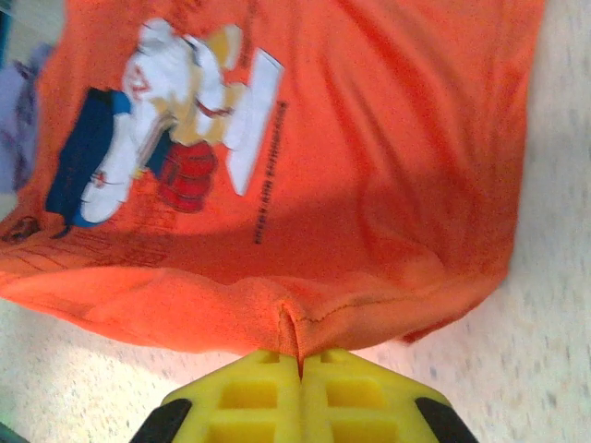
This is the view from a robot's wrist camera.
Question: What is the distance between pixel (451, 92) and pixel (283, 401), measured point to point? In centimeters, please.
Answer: 19.3 centimeters

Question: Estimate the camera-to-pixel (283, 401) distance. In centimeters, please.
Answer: 6.3 centimeters

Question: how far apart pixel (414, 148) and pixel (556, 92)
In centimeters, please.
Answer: 7.1 centimeters

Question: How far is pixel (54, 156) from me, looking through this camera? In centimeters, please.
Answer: 45.5 centimeters

